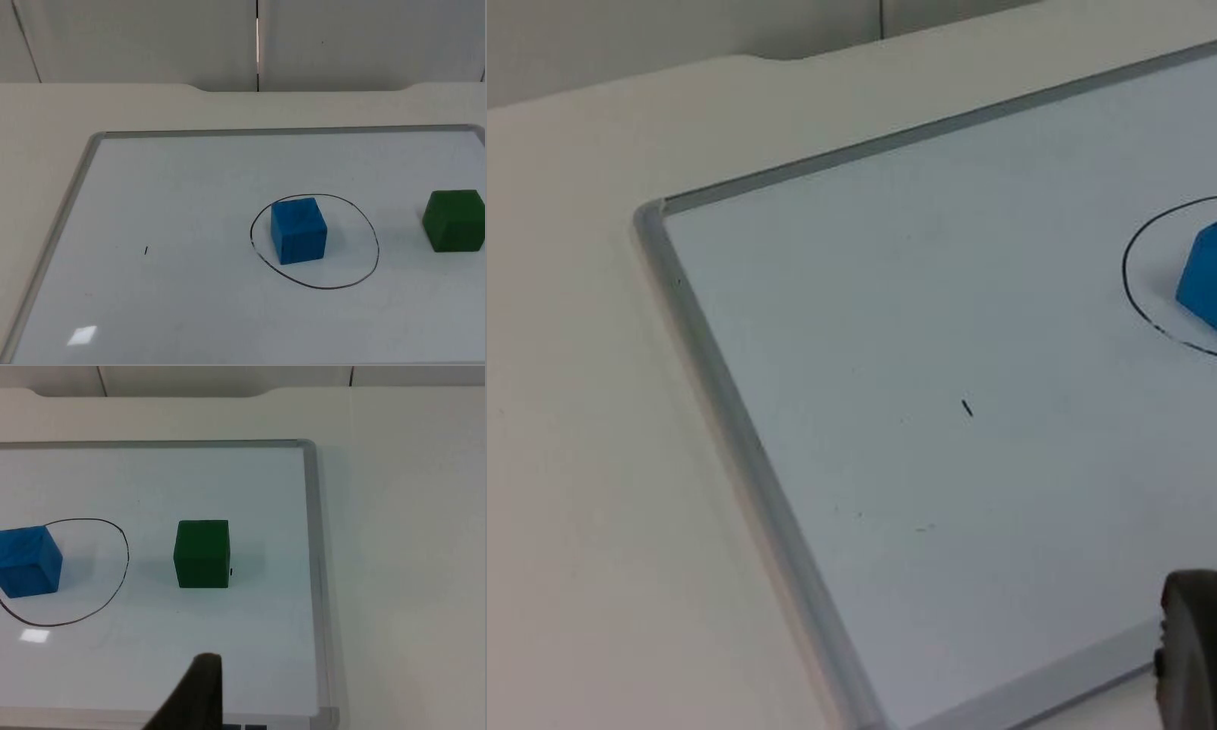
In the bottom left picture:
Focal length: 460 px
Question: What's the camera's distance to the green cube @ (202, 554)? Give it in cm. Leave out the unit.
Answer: 42.2

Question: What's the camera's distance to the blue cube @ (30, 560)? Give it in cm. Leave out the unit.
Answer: 43.0

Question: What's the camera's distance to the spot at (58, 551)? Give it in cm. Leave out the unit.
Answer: 48.4

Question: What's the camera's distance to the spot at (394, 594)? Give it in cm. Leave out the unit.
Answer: 44.9

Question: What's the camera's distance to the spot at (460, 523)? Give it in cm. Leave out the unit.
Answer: 50.3

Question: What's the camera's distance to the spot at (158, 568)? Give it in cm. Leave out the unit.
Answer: 48.2

